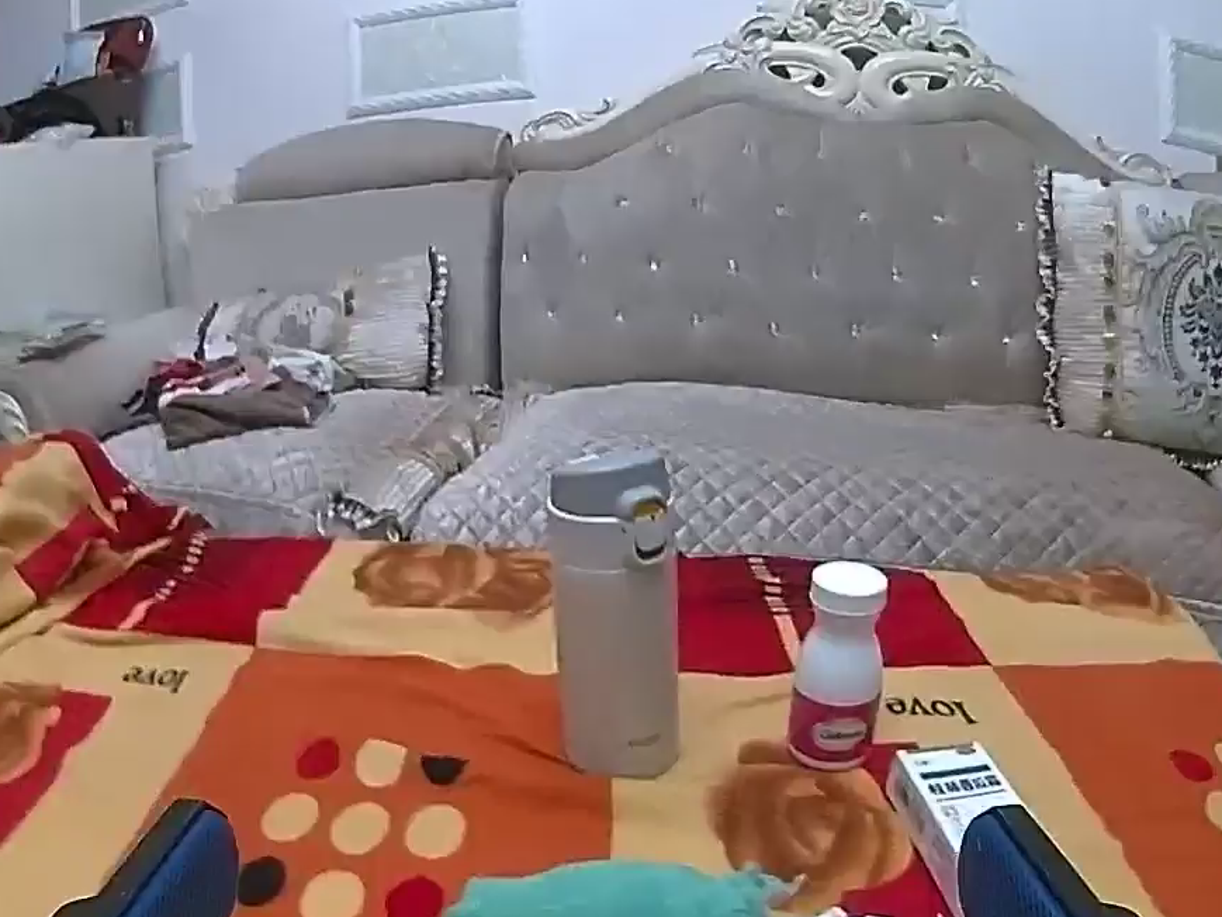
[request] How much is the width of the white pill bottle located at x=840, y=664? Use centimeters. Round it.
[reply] 5 cm.
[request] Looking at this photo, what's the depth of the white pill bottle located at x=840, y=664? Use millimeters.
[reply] 437 mm.
